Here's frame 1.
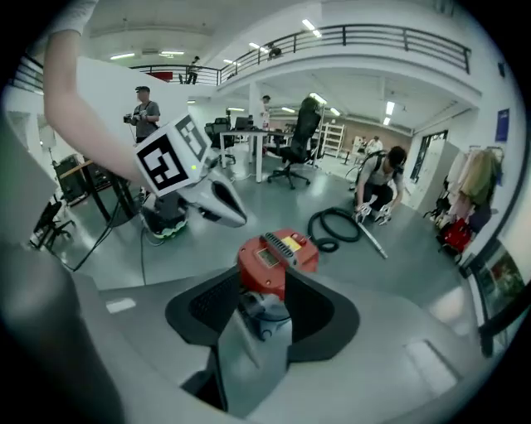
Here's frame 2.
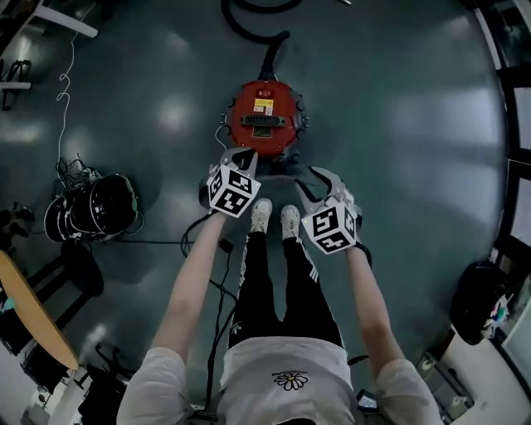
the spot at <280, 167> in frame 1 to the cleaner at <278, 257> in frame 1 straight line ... 248.0 centimetres
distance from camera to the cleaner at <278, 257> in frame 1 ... 32.1 centimetres
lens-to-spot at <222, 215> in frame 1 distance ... 19.1 centimetres
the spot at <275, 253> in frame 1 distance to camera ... 33.1 centimetres
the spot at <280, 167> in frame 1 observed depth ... 257.7 centimetres
